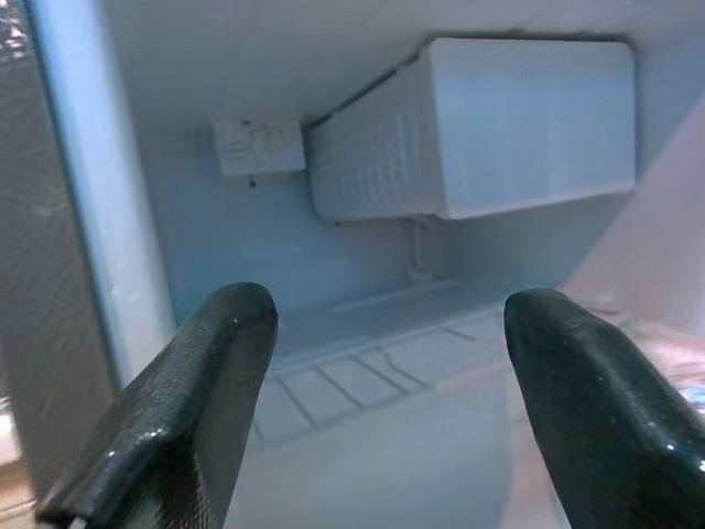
<question>What's the distance from my viewpoint to the spot at pixel (237, 51)? (in millimeters)</question>
<answer>The depth is 249 mm.</answer>
<question>Is it the spot at pixel (263, 336) or the white freezer box at (485, 127) that's closer to the camera?</question>
<answer>The spot at pixel (263, 336) is closer.</answer>
<question>Are the camera and the spot at pixel (413, 125) separated by more than 200 mm? Yes or no?</question>
<answer>yes</answer>
<question>What is the true 3D distance from the white freezer box at (485, 127) to the thermostat dial at (259, 147)? (in millimeters)</question>
<answer>224 mm</answer>
